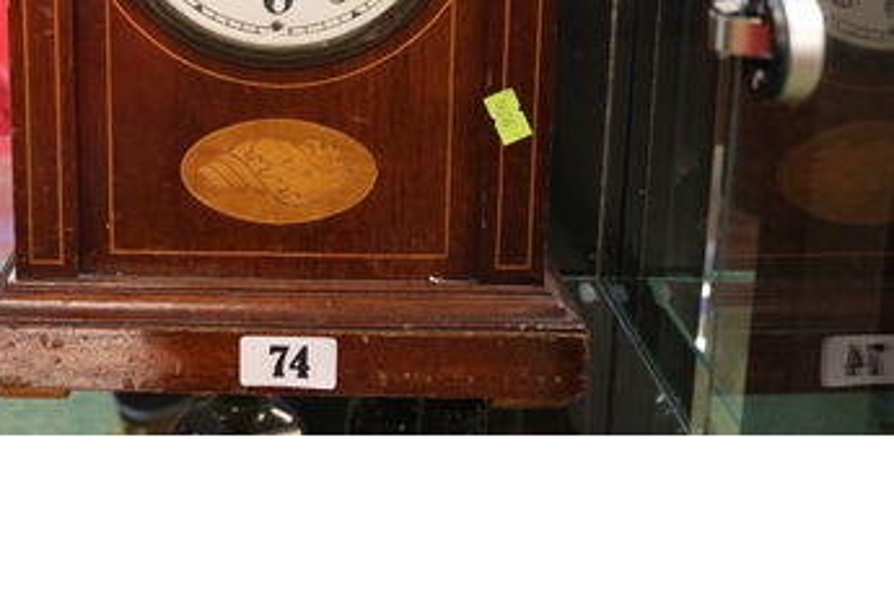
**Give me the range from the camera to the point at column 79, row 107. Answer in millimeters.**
About 801 mm.

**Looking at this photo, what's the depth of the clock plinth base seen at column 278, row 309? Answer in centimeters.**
About 79.3 cm.

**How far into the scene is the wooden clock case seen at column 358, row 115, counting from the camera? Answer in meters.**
About 0.798 m.

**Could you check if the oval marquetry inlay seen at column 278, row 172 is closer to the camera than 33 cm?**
Nope.

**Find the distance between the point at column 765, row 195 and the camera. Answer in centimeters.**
About 82.8 cm.

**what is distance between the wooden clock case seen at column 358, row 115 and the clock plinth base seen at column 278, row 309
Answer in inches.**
About 3.3 in.

